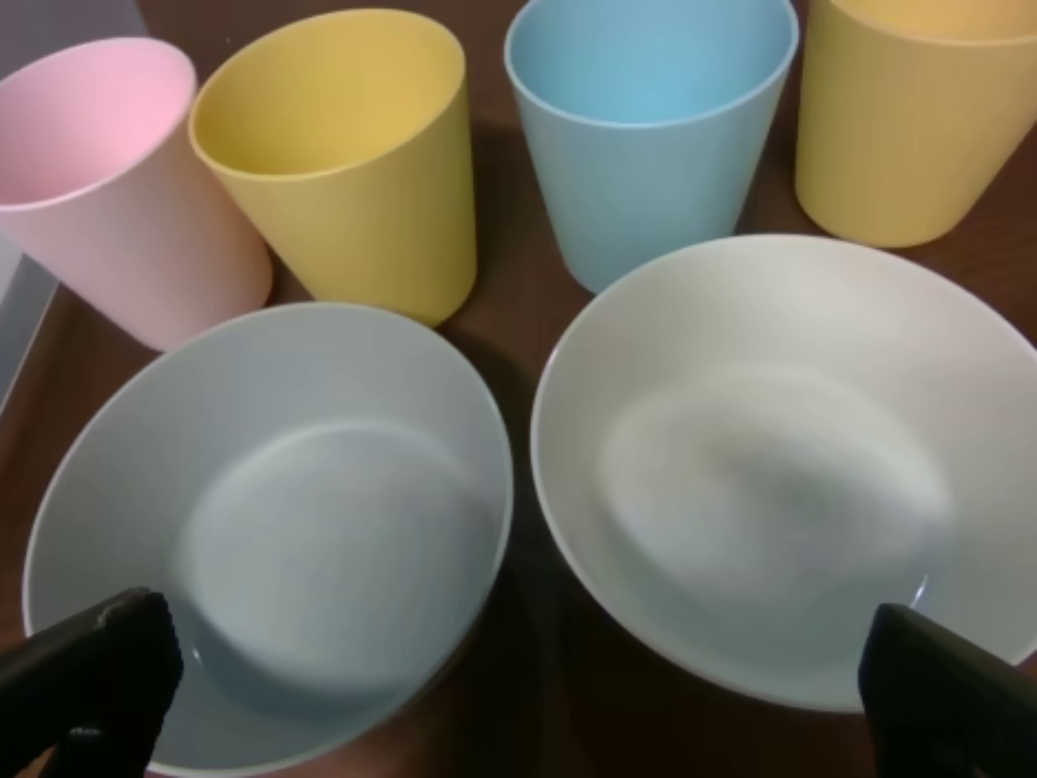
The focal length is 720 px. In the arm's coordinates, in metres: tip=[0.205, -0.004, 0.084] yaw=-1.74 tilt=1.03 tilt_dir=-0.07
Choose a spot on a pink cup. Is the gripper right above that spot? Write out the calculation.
Pink cup: at (69, 164)
Going straight down, the gripper lands at: (572, 757)
Gap right in the picture ≈ -0.158 m
Gap up in the picture ≈ 0.175 m
Picture right, in the arm's axes = (cos(yaw), sin(yaw)) = (cos(-1.74), sin(-1.74)) = (-0.168, -0.986)
Picture up, in the arm's axes = (-sin(yaw), cos(yaw)) = (0.986, -0.168)
Move = gap right · picture right + gap up · picture up = -0.158 · (-0.168, -0.986) + 0.175 · (0.986, -0.168) = (0.199, 0.126) m
New position = tip + move = (0.205, -0.004) + (0.199, 0.126) = (0.404, 0.122) m
Distance to move = √(0.199² + 0.126²) = 0.236 m
Lined up (within 0.02 m)? 0.236 ≥ 0.02, so no
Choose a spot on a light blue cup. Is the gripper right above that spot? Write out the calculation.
Light blue cup: at (644, 76)
Going straight down, the gripper lands at: (572, 757)
Gap right in the picture ≈ 0.036 m
Gap up in the picture ≈ 0.198 m
Picture right, in the arm's axes = (cos(yaw), sin(yaw)) = (cos(-1.74), sin(-1.74)) = (-0.168, -0.986)
Picture up, in the arm's axes = (-sin(yaw), cos(yaw)) = (0.986, -0.168)
Move = gap right · picture right + gap up · picture up = 0.036 · (-0.168, -0.986) + 0.198 · (0.986, -0.168) = (0.189, -0.069) m
New position = tip + move = (0.205, -0.004) + (0.189, -0.069) = (0.394, -0.073) m
Distance to move = √(0.189² + (-0.069)²) = 0.201 m
Lined up (within 0.02 m)? 0.201 ≥ 0.02, so no
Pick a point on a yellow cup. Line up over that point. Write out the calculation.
Yellow cup: at (330, 129)
Going straight down, the gripper lands at: (572, 757)
Gap right in the picture ≈ -0.069 m
Gap up in the picture ≈ 0.185 m
Picture right, in the arm's axes = (cos(yaw), sin(yaw)) = (cos(-1.74), sin(-1.74)) = (-0.168, -0.986)
Picture up, in the arm's axes = (-sin(yaw), cos(yaw)) = (0.986, -0.168)
Move = gap right · picture right + gap up · picture up = -0.069 · (-0.168, -0.986) + 0.185 · (0.986, -0.168) = (0.194, 0.037) m
New position = tip + move = (0.205, -0.004) + (0.194, 0.037) = (0.399, 0.033) m
Distance to move = √(0.194² + 0.037²) = 0.197 m
Lined up to begin with (within 0.02 m)? 0.197 ≥ 0.02, so no
